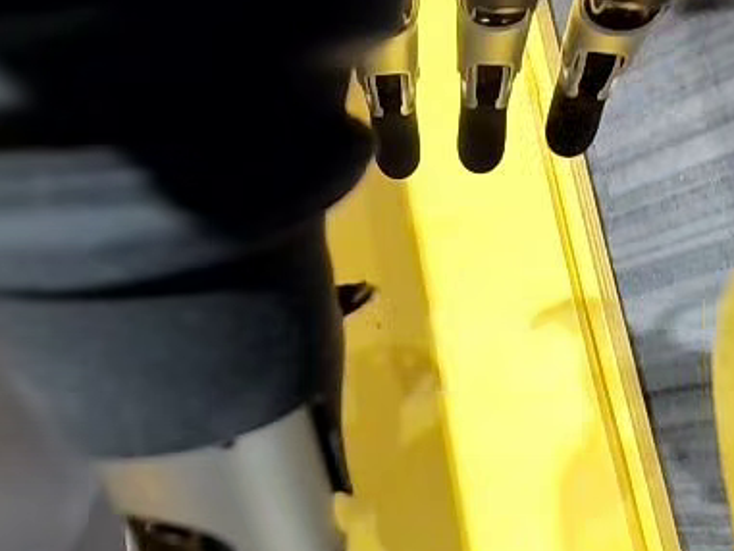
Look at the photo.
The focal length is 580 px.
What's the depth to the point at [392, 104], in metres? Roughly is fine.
Approximately 0.14 m.
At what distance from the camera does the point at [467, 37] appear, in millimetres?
Maybe 114 mm.
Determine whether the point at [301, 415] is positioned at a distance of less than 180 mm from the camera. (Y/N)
Y.
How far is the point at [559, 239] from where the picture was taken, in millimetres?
Looks like 428 mm.
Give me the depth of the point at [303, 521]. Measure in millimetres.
About 79 mm from the camera.
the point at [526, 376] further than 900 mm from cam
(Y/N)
N.
